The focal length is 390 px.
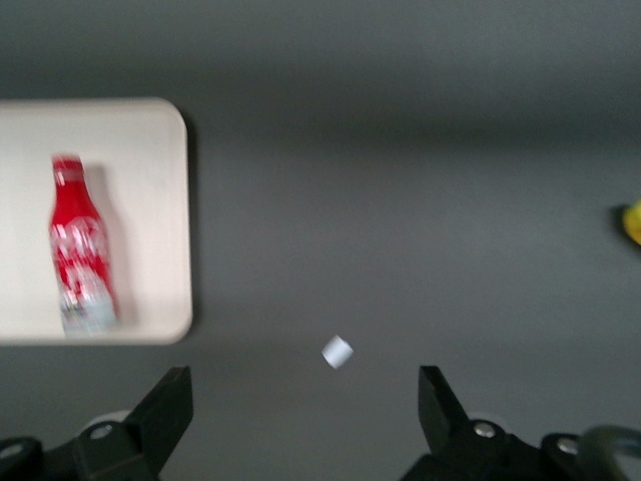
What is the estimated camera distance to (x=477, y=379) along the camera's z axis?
0.435 m

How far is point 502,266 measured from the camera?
43.3 cm

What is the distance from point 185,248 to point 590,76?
19.48 inches

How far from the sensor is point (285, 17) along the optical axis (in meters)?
0.434

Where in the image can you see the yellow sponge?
[631, 221]

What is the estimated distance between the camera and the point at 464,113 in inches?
16.97

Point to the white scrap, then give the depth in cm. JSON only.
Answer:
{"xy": [338, 351], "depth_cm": 43.9}

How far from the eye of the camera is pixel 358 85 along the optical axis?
43.4 cm

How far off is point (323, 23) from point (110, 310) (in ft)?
1.312

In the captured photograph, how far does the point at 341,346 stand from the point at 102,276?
0.274m

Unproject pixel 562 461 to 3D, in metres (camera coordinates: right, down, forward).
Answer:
(0.052, 0.049, 0.084)

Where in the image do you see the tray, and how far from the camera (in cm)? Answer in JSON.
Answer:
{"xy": [151, 200], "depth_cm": 44.3}

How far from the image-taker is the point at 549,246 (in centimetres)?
43.1

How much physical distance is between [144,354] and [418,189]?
36.7 centimetres

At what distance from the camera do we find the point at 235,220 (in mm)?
440

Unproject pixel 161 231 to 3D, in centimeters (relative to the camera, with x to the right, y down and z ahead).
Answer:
(-18.8, -1.0, 44.3)

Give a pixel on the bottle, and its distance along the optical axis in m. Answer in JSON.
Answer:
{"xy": [79, 246], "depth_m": 0.405}

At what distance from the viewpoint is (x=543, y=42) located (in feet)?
1.403
